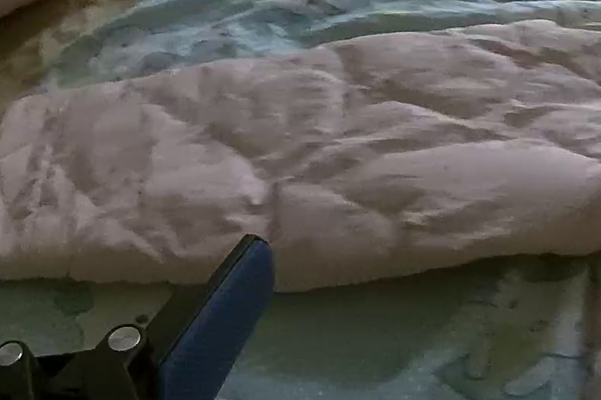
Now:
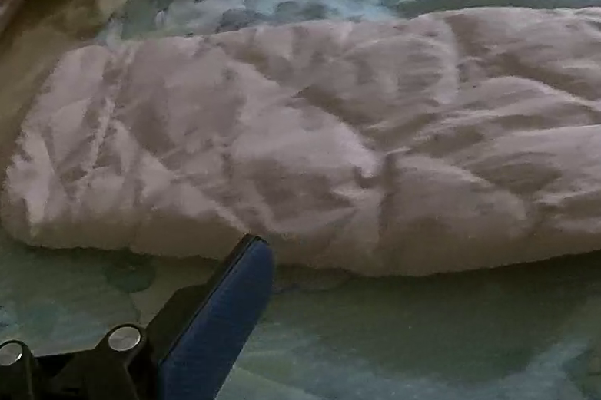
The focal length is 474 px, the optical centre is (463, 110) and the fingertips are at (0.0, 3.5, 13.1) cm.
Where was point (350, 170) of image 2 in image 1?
[241, 199]
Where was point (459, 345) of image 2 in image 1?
[343, 353]
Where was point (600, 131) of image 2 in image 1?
[471, 149]
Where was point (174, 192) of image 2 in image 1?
[100, 225]
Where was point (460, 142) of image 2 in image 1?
[337, 168]
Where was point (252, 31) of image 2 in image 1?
[167, 74]
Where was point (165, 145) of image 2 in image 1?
[94, 184]
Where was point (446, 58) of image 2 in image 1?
[333, 88]
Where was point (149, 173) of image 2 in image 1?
[80, 210]
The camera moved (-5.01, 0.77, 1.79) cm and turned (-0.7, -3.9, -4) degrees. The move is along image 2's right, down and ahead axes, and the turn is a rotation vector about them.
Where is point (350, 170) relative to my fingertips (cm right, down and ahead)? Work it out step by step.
Match in image 1: (241, 199)
Lens distortion: too large to triangulate
Estimated depth ≈ 21.4 cm
Right of the camera = (x − centre x) × depth ÷ focal length = (350 − 463) × 21.4 ÷ 474 = -5.1 cm
Down from the camera = (y − centre y) × depth ÷ focal length = (170 − 110) × 21.4 ÷ 474 = 2.7 cm
Offset = (right, down, depth) − fingertips = (-5.1, 2.7, 21.4) − (0.0, 3.5, 13.1) = (-5.1, -0.8, 8.3) cm
If I closed now, would that point be between the fingertips? no
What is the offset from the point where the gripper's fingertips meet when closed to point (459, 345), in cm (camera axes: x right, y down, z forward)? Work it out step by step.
Match in image 1: (343, 353)
Lens distortion: too large to triangulate
Estimated depth ≈ 19.1 cm
Right of the camera ≈ -0.2 cm
Down from the camera ≈ 10.4 cm
Offset = (right, down, depth) − fingertips = (-0.2, 10.4, 19.1) − (0.0, 3.5, 13.1) = (-0.2, 6.9, 6.0) cm
If I closed now, would that point be between the fingertips? no
